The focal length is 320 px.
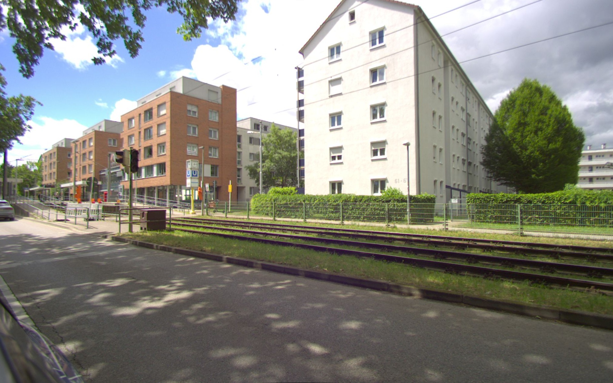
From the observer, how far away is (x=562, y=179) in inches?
1221

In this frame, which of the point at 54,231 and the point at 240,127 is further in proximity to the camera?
the point at 240,127

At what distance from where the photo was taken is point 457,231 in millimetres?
12111

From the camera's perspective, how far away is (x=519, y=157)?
33.2 m

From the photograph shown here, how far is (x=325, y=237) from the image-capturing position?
35.5 feet

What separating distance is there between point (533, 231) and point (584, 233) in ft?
6.23

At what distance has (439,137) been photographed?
2703cm

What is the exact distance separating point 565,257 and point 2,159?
1890 inches

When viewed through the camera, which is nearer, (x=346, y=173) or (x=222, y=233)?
(x=222, y=233)

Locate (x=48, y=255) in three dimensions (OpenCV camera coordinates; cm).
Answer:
(-635, 159, 798)

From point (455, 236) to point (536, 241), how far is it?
2.32 metres

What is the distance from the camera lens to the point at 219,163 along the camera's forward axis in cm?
4947

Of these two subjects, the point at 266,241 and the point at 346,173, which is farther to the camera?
the point at 346,173

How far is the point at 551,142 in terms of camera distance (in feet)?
97.2

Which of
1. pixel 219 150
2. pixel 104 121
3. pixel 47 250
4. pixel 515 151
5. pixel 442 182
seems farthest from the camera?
pixel 104 121

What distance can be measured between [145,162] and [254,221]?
36.6 meters

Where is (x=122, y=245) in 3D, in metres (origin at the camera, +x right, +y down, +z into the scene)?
(-5.25, 1.57, 9.34)

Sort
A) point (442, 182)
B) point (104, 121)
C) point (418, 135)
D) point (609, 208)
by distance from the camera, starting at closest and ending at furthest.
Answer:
point (609, 208) → point (418, 135) → point (442, 182) → point (104, 121)

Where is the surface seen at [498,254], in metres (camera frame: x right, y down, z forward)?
(5.08, 1.61, 8.22)

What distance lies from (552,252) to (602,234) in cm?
472

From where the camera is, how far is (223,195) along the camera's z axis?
49504 mm

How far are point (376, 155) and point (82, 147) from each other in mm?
72596

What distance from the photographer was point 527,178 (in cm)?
3122
